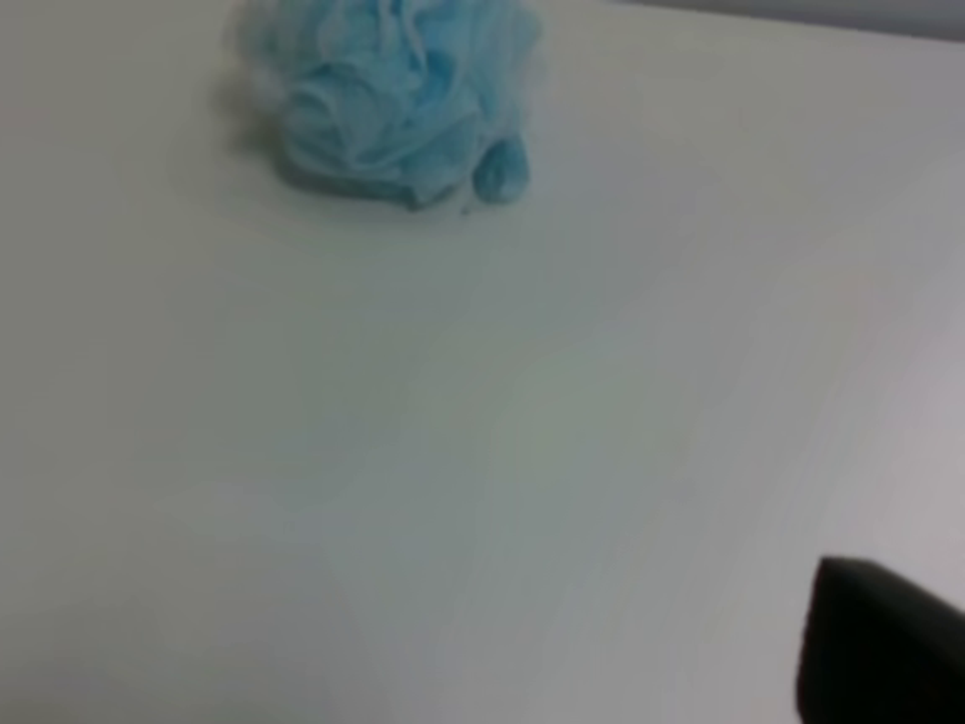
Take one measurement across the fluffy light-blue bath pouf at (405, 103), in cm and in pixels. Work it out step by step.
Real size ≈ 12.9 cm
Opposite edges: (255, 103), (520, 103)
Size in pixels = 520 − 255 = 265 px
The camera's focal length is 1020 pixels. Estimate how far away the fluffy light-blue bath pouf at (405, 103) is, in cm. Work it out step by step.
Distance = focal length × real size ÷ size in pixels = 1020 × 12.9 ÷ 265 = 49.7 cm
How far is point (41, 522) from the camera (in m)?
0.425
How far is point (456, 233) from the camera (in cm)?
51.9
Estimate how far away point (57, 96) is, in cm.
58.5
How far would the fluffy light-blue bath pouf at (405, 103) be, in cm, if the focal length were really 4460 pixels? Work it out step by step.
Distance = focal length × real size ÷ size in pixels = 4460 × 12.9 ÷ 265 = 217.1 cm
